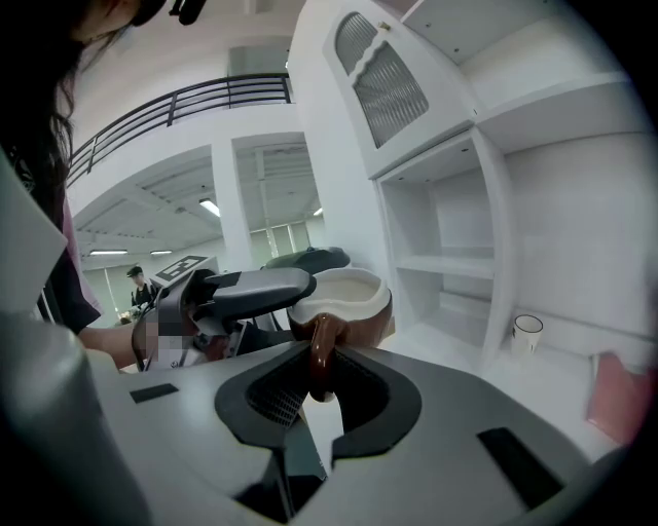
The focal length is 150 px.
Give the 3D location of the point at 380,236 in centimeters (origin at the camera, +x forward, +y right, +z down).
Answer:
(80.6, 29.2, -15.0)

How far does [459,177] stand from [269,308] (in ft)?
1.968

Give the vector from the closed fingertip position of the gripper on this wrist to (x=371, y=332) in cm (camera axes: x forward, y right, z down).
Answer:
(0.7, 4.2, 0.0)

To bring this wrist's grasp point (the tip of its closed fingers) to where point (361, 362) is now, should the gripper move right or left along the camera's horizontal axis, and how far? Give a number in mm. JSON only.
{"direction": "right", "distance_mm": 25}

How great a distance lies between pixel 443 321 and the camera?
0.450 metres

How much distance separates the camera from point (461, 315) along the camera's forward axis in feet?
1.416

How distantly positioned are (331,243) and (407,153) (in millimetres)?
1244

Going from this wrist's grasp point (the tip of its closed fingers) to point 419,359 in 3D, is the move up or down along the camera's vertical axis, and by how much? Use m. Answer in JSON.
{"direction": "down", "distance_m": 0.207}

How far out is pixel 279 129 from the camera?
1.326 metres

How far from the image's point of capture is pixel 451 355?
31.3 centimetres

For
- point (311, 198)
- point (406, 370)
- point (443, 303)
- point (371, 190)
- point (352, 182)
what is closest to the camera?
point (406, 370)

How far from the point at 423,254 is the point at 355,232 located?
0.638 metres

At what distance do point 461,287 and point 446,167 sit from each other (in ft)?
1.308

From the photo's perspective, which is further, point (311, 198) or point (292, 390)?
point (311, 198)

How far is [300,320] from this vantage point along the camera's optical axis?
11.1cm

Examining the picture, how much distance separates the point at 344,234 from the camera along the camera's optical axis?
1.211 m

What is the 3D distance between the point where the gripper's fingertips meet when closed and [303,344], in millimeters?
13

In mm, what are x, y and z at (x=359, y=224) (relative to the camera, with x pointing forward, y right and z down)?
(982, 212, -261)

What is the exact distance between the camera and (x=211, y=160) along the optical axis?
1.597 metres

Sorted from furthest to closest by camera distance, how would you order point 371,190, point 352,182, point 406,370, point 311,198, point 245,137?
1. point 311,198
2. point 245,137
3. point 352,182
4. point 371,190
5. point 406,370

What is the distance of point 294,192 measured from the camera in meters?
3.501

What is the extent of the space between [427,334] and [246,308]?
53.5cm

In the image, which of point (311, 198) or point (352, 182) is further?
point (311, 198)

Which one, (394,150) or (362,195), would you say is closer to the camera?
(394,150)

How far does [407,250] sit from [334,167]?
0.943 meters

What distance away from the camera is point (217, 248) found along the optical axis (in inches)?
152.33

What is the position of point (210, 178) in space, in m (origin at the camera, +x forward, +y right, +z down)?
(1.982, -1.885, -1.401)
